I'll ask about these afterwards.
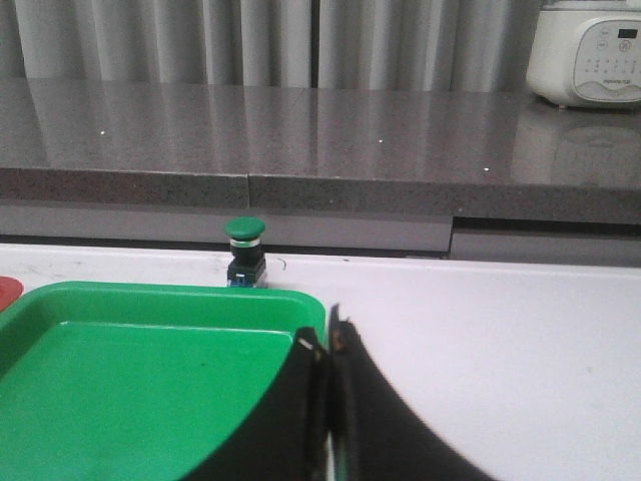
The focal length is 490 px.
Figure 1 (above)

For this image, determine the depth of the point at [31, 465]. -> Approximately 30.1 cm
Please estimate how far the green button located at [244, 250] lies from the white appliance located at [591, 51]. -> Approximately 70.3 cm
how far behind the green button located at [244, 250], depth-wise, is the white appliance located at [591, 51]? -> Approximately 36.5 cm
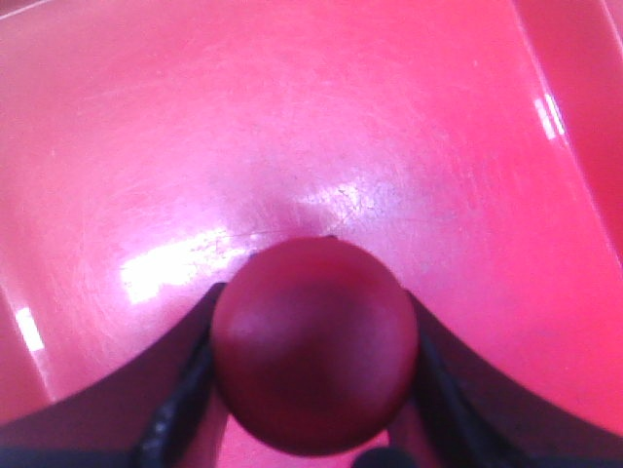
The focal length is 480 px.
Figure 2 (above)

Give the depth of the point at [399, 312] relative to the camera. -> Approximately 9.4 cm
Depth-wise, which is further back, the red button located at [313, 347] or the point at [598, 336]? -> The point at [598, 336]
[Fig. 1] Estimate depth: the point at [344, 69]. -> Approximately 112.0 cm
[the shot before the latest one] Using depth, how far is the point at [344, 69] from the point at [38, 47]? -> Approximately 69.4 cm
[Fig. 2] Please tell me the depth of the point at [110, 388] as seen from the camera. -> Approximately 7.4 cm
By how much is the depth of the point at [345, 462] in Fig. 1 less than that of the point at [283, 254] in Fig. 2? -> 3.2 cm
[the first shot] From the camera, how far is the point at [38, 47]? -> Approximately 112.7 cm
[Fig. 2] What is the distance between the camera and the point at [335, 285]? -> Approximately 9.3 cm
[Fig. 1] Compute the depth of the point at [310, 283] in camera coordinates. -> Approximately 50.9 cm
